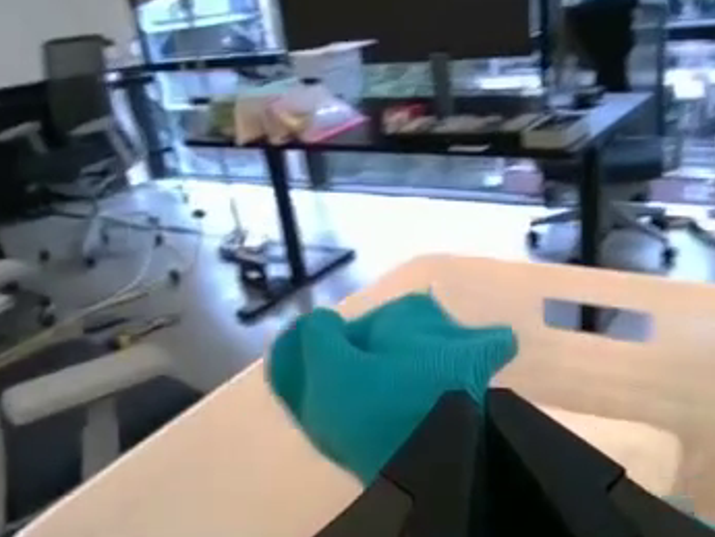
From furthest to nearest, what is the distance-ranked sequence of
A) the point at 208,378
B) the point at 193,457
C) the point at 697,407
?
the point at 208,378 > the point at 697,407 > the point at 193,457

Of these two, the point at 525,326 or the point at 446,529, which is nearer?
the point at 446,529

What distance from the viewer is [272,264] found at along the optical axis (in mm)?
2473

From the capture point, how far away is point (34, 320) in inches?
92.80

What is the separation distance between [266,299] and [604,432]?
1.924 m

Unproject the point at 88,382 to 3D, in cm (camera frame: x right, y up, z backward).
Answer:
(-39.1, -16.7, -99.4)

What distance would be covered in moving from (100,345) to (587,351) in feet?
6.376

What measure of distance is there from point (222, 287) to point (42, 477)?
1.467 m

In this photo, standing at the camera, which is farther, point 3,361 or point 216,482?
point 3,361

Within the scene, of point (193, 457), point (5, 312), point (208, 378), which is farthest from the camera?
point (5, 312)

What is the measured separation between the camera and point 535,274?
0.487m

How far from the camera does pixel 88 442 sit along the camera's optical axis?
1021 mm

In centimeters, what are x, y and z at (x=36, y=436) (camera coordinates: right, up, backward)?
(-47.7, -25.1, -101.3)

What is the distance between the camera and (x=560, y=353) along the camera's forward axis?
1.608ft

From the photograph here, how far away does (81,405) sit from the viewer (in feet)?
3.364

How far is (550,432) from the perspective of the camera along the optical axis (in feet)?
0.270

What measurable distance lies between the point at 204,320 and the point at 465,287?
182.8 centimetres

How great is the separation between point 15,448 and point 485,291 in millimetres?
808

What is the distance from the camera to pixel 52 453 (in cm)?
103.3

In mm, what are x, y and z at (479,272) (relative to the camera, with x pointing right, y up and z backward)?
(94, -4, -511)

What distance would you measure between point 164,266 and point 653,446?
2418 millimetres

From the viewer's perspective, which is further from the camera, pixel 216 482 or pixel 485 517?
pixel 216 482

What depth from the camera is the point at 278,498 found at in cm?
41.8
